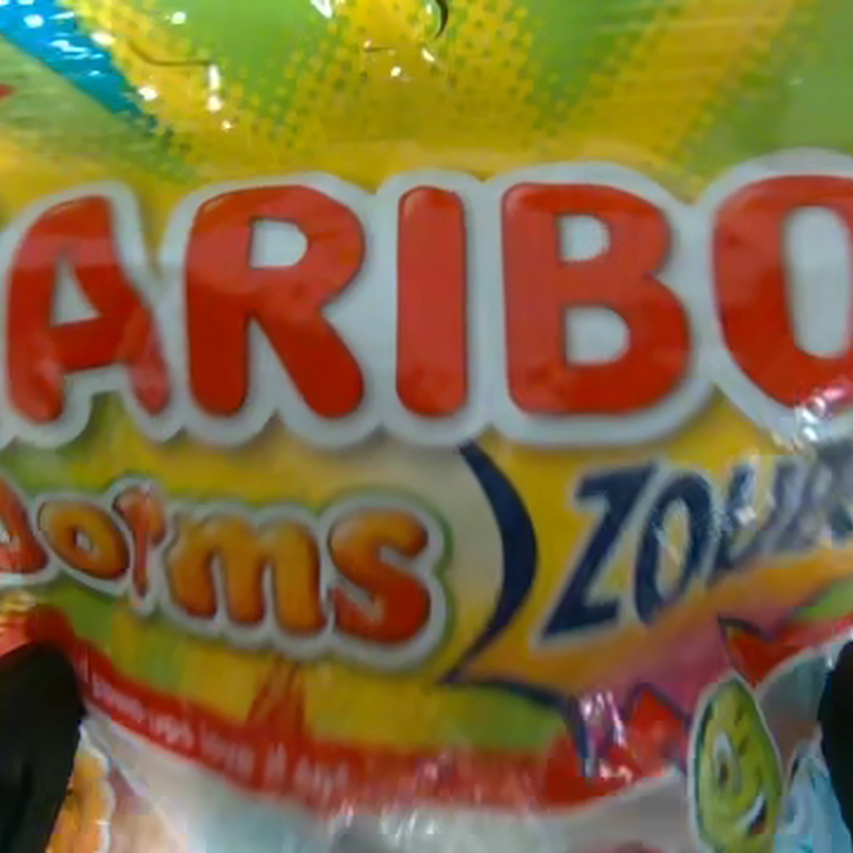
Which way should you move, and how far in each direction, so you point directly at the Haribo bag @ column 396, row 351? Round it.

0.00 m left / 0.05 m up

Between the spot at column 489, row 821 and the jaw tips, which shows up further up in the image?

the jaw tips

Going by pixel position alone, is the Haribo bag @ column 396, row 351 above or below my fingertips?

above

